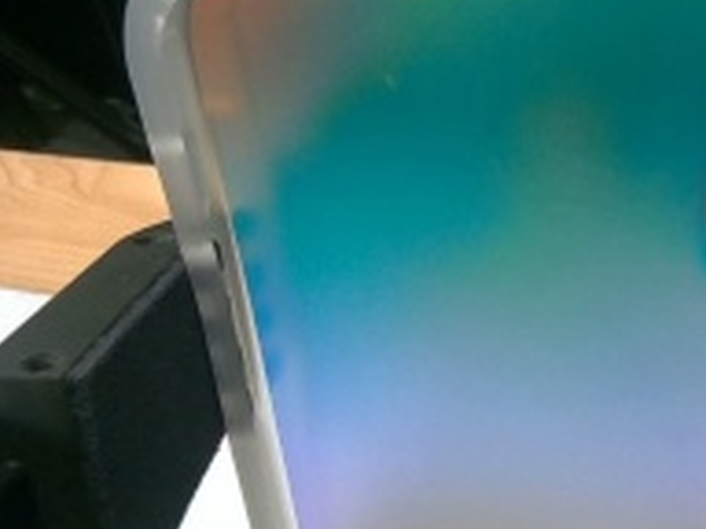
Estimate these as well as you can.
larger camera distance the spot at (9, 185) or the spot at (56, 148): spot at (56, 148)
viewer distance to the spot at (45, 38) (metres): 1.5
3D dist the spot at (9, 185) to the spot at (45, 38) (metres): 1.1
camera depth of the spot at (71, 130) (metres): 1.6
